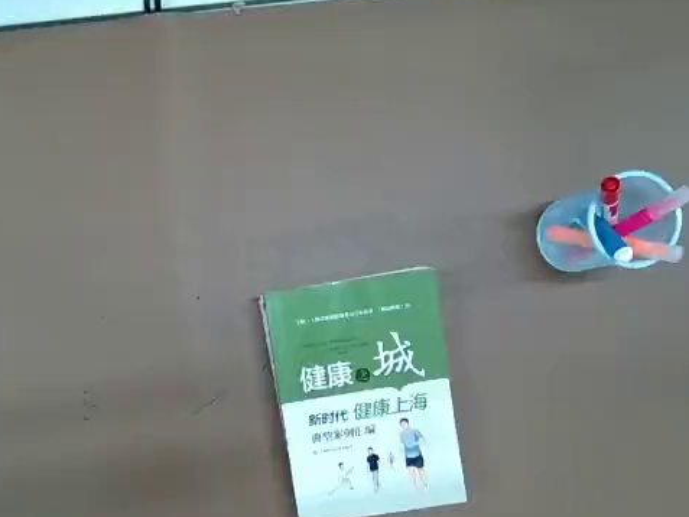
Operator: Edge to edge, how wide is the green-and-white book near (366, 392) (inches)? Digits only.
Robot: 6.8
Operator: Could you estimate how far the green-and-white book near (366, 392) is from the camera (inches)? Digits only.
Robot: 22.1
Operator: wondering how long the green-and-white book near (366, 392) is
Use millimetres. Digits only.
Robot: 243
